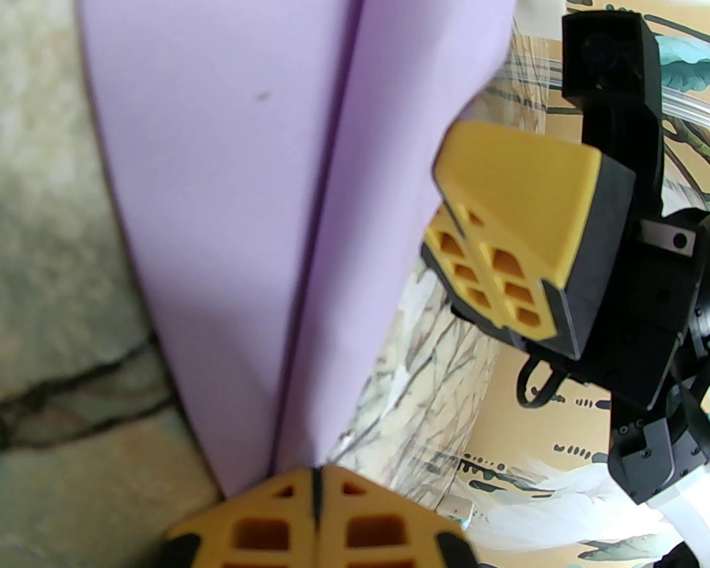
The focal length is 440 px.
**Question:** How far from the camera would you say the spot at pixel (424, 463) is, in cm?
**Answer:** 29.0 centimetres

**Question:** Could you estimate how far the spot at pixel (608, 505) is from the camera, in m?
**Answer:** 0.588 metres

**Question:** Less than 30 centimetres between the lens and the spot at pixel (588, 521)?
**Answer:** nope

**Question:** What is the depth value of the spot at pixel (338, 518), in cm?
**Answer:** 6.8 centimetres

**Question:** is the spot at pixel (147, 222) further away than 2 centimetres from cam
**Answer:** yep

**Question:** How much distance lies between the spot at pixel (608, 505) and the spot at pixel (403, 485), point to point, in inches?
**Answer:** 24.7 inches

